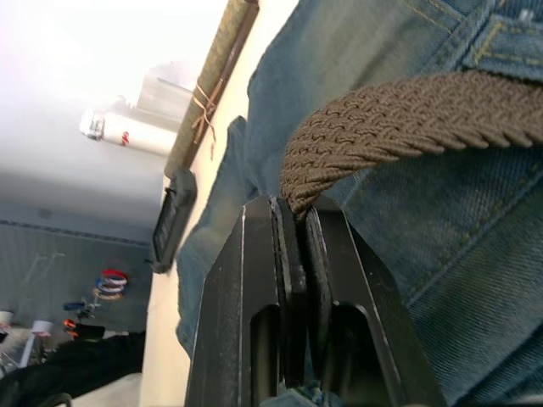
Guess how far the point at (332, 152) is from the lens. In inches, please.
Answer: 3.0 inches
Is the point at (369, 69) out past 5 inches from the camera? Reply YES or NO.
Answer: YES
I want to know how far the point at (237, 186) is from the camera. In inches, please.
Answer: 15.7 inches
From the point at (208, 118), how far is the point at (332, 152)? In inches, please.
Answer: 22.3 inches
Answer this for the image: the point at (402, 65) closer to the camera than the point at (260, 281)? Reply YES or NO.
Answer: NO
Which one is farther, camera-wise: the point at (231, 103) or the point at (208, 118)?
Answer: the point at (208, 118)
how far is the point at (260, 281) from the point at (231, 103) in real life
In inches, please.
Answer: 19.5 inches
